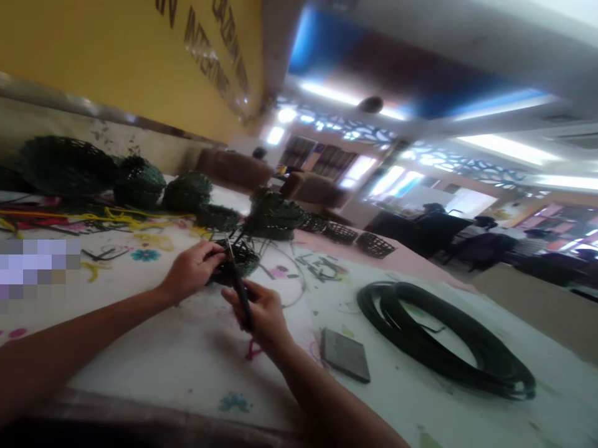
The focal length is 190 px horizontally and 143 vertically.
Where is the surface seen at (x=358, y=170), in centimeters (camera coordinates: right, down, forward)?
(165.4, -215.4, 670.4)

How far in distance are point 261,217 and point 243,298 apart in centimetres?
42.4

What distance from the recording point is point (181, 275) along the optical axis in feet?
0.758

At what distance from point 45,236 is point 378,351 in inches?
29.84

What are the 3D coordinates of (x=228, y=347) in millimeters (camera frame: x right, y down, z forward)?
(-108, 255, 275)

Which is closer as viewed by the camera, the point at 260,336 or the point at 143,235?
the point at 260,336

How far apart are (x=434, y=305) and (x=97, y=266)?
883 millimetres

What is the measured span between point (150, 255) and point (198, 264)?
0.235 metres

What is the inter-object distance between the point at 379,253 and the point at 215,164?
1.543m

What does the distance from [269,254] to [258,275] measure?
14.6cm

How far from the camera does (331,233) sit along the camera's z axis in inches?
41.87

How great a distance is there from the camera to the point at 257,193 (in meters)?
0.631

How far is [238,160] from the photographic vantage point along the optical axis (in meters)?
1.630

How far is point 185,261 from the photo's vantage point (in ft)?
0.798

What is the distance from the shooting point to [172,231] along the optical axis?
0.510 meters

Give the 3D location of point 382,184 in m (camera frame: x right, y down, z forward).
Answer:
(2.447, -1.612, 7.126)

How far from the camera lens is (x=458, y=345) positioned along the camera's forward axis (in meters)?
0.595

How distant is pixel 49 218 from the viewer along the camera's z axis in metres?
0.330

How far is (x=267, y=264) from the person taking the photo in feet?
1.859

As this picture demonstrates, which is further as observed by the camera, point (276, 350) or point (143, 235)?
point (143, 235)
